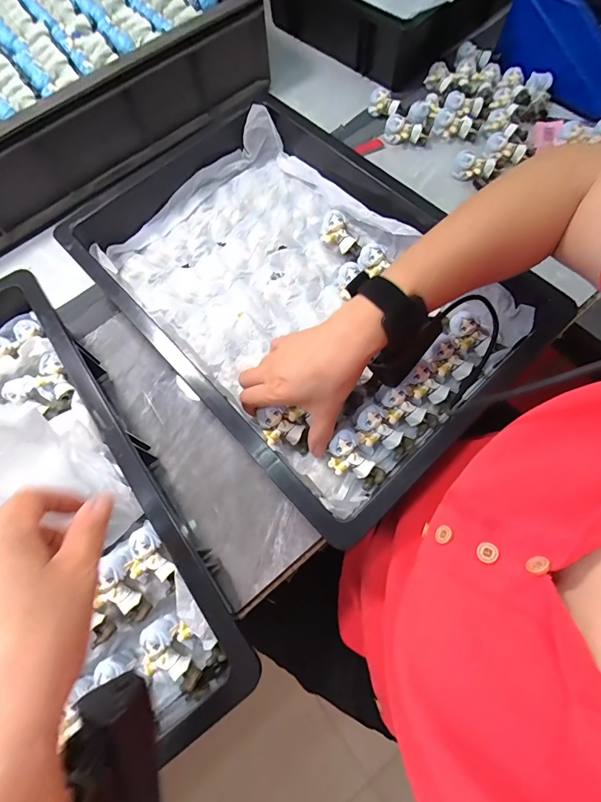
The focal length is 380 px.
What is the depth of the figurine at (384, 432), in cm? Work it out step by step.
Edges: (355, 420), (412, 443)
Physical size ≈ 6.0 cm
Apparent size = sqrt((412 - 355)^2 + (443 - 420)^2) = 61 px
Distance from the camera = focal length * physical size / apparent size = 380 * 6.0 / 61 = 37.4 cm
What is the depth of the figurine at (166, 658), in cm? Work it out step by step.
Edges: (174, 614), (174, 683)
Physical size ≈ 6.0 cm
Apparent size = 683 - 614 = 69 px
Distance from the camera = focal length * physical size / apparent size = 380 * 6.0 / 69 = 33.0 cm
